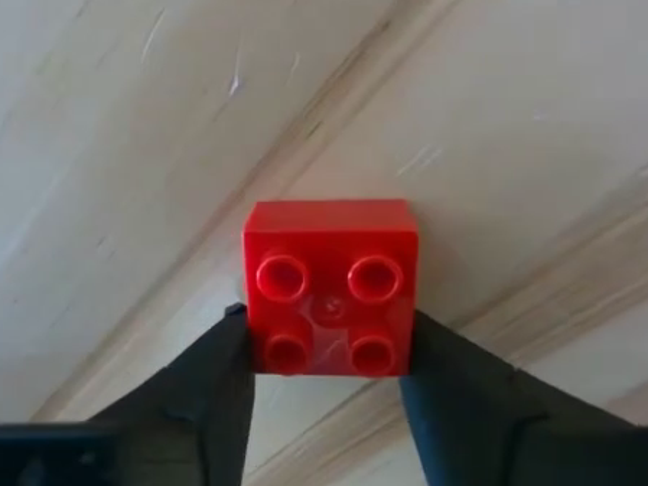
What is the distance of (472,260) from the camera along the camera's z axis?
10.3 centimetres

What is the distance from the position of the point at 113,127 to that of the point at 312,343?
0.061 m

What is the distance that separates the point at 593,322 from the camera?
0.351 ft

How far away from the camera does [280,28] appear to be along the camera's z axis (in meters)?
0.087

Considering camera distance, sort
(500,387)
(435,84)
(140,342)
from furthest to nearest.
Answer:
(140,342)
(435,84)
(500,387)

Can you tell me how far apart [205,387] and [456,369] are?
0.129 ft

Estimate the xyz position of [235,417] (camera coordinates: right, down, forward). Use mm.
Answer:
(-15, 30, 78)

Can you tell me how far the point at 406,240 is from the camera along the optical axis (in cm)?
8.3

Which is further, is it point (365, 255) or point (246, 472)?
point (246, 472)

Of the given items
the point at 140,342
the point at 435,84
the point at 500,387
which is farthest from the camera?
the point at 140,342

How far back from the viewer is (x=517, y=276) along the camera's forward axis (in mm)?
104

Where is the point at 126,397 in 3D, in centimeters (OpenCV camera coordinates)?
(-2.8, 2.2, 6.3)

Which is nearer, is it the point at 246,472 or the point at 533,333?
the point at 533,333

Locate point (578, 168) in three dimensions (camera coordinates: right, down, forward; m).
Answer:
(0.049, -0.015, 0.095)

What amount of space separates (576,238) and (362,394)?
0.197 ft

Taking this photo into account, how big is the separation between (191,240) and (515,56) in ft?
0.245

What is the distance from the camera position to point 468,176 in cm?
9.6

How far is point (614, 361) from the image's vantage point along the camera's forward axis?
0.110m

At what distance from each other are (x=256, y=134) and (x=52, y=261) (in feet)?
0.197

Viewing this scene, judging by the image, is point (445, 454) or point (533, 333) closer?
point (445, 454)

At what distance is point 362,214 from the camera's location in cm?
9.1

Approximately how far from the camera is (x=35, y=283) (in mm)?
111
